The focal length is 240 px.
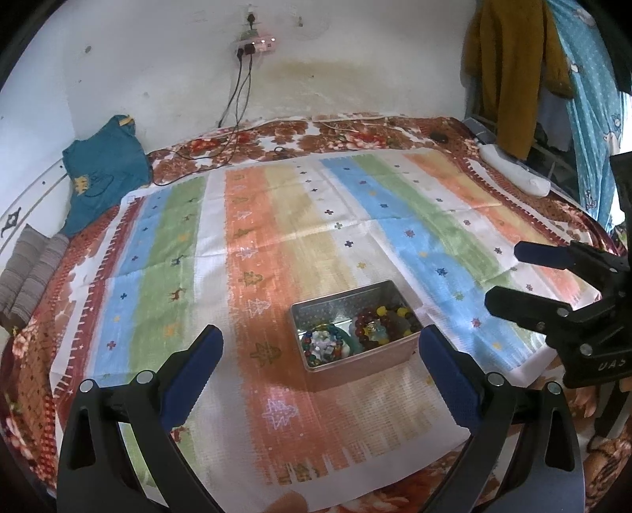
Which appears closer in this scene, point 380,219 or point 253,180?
point 380,219

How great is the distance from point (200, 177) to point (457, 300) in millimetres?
782

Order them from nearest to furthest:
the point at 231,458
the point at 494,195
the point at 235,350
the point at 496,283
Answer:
the point at 231,458 → the point at 235,350 → the point at 496,283 → the point at 494,195

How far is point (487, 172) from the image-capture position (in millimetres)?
794

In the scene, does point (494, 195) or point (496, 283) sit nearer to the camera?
point (496, 283)

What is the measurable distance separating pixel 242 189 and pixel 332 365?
0.543m

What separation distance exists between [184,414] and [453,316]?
0.378 meters

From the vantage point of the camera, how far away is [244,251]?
1.480 feet

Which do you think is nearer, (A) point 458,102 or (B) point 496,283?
(B) point 496,283

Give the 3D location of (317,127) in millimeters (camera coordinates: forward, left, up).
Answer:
(936, -3, 553)

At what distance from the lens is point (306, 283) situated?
0.396m

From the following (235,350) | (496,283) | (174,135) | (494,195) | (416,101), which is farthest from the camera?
(416,101)

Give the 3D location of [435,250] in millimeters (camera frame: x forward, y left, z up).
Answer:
(451, -242, 13)

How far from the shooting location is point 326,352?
298 millimetres

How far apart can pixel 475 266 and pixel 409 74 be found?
1076 millimetres

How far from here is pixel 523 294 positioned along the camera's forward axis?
9.0 cm

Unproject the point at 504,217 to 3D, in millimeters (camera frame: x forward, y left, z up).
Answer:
(552, -554, 119)

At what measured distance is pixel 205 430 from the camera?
20.8 cm

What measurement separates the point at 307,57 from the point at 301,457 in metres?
1.236

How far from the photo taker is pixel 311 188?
0.627 metres

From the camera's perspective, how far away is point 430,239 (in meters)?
0.475

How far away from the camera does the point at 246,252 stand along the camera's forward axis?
0.451m

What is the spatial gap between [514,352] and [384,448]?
0.256 meters
